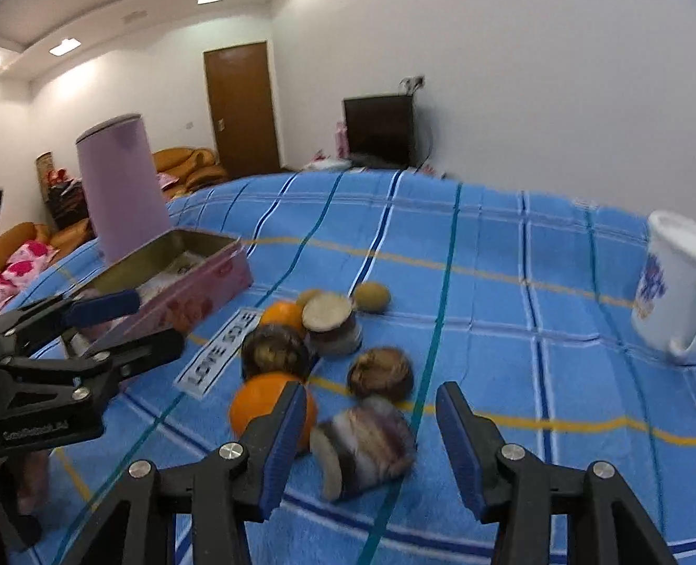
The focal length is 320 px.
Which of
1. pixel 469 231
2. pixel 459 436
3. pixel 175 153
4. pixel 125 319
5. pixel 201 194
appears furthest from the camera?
pixel 175 153

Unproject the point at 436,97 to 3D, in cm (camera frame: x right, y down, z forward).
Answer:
(46.1, -102.0, 150.1)

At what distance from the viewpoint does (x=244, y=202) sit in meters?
0.44

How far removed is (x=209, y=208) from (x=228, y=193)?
39mm

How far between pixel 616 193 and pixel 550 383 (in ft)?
3.76

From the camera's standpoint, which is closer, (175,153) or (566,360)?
(566,360)

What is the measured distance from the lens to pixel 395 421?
131mm

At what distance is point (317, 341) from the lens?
20.5 centimetres

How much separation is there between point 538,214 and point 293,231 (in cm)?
27.4

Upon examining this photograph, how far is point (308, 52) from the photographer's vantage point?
262.2 cm

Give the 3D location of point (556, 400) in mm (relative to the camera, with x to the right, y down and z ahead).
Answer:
(123, 69, 152)

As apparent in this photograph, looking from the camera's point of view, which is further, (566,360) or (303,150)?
(303,150)

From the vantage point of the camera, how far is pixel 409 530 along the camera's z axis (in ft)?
0.36

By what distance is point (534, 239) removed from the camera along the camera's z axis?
0.931ft

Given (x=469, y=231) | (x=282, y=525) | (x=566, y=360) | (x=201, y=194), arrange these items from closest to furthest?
1. (x=282, y=525)
2. (x=566, y=360)
3. (x=469, y=231)
4. (x=201, y=194)

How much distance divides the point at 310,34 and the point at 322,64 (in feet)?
1.51

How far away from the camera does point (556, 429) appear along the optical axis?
135 mm

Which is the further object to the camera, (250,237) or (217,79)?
(217,79)

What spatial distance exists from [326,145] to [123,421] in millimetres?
3074

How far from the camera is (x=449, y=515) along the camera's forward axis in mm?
112

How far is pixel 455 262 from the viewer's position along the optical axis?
29.9 cm

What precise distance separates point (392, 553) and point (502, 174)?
1.53 meters

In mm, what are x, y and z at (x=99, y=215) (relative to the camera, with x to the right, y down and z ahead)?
(-382, -110, 376)
